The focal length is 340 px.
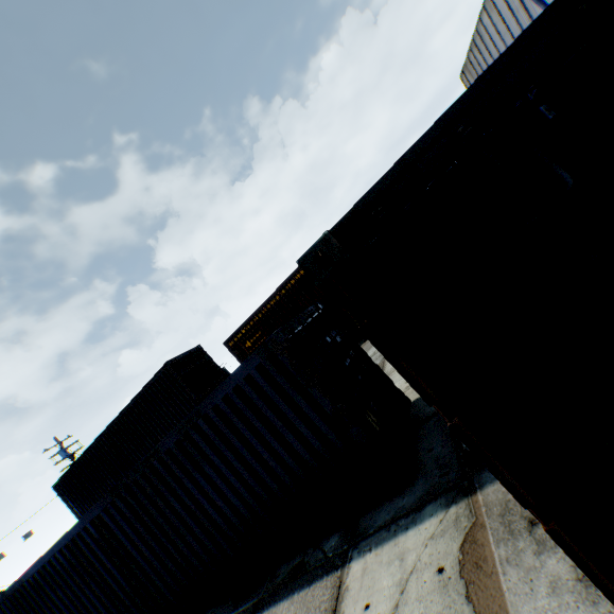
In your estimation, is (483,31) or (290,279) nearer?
(290,279)

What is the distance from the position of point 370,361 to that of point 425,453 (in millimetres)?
2419

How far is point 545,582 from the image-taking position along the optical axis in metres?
2.69

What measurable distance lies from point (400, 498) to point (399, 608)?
1539 mm

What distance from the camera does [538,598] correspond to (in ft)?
8.65

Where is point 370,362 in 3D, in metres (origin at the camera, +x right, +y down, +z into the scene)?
(1.38, 1.22, 7.51)

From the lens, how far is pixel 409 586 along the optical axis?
3.60 m

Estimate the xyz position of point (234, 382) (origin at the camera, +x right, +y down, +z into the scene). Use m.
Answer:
(-1.21, 1.25, 5.65)

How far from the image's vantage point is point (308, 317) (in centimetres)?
670

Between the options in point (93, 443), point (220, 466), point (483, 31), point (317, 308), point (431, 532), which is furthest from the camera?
point (483, 31)

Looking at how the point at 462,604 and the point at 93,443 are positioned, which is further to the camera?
the point at 93,443

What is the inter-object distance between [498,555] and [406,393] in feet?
16.3

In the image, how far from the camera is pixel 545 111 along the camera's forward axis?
1.50m

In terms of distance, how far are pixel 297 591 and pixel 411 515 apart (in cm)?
214

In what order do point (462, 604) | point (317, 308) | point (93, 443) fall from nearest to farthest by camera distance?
point (462, 604), point (317, 308), point (93, 443)

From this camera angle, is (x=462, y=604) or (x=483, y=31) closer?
(x=462, y=604)

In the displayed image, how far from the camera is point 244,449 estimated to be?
19.3ft

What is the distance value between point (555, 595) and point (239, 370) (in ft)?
14.3

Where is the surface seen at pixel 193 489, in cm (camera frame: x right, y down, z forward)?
(-213, 340, 637)

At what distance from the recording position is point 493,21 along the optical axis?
24.2 m

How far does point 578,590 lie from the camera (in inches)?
98.1

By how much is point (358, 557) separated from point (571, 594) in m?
2.73

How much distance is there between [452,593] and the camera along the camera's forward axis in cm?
319
